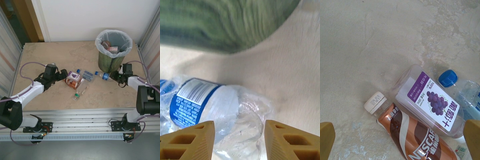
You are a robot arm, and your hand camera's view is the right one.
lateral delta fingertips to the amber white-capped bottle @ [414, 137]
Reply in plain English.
For the amber white-capped bottle @ [414, 137]: 0.022m to the right.
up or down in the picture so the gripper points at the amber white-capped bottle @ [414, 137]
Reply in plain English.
It has to go down to point at the amber white-capped bottle @ [414, 137].
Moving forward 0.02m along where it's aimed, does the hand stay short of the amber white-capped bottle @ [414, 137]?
yes
